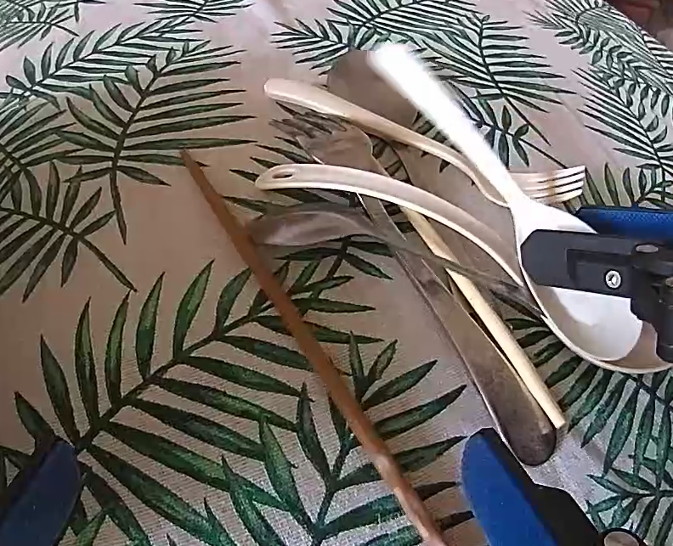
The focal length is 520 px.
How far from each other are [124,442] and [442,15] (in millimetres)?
326

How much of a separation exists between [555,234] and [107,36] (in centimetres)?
27.2

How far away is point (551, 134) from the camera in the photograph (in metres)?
0.253

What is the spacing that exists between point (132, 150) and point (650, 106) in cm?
32.4

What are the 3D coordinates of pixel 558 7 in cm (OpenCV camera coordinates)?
(19.9, -23.0, 38.4)

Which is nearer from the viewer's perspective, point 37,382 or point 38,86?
point 37,382

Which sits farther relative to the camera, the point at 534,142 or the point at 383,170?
the point at 534,142

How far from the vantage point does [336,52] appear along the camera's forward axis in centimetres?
27.4

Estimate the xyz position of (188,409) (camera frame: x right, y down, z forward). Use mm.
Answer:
(-43, 40, 144)

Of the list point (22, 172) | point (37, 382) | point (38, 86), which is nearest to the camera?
point (37, 382)

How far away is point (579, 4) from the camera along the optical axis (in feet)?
1.323

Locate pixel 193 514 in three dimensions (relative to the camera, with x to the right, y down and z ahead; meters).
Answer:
(-0.037, 0.065, 0.126)

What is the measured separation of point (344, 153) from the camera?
0.196 m

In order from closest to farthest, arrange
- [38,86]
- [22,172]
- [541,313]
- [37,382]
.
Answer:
1. [37,382]
2. [541,313]
3. [22,172]
4. [38,86]

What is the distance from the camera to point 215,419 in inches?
5.66

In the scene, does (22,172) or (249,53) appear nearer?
(22,172)

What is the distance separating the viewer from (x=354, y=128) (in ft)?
0.671

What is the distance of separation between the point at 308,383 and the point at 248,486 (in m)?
0.036

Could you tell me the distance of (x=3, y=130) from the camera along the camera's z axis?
21.2 centimetres

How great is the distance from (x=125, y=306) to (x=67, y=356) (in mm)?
26

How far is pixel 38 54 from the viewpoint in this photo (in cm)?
25.9

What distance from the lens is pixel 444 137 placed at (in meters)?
0.236
